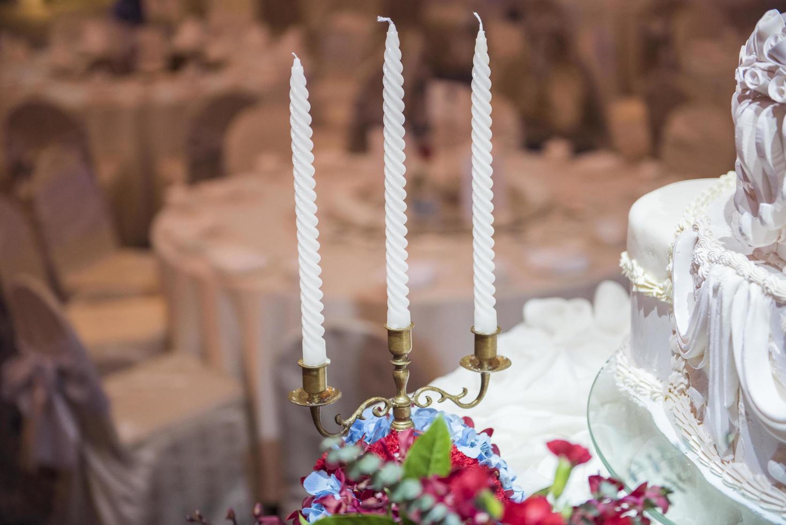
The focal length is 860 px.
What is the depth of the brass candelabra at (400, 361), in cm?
101.8
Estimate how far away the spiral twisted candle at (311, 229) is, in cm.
88.9
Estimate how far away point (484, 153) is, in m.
0.939
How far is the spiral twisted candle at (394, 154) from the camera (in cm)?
89.8
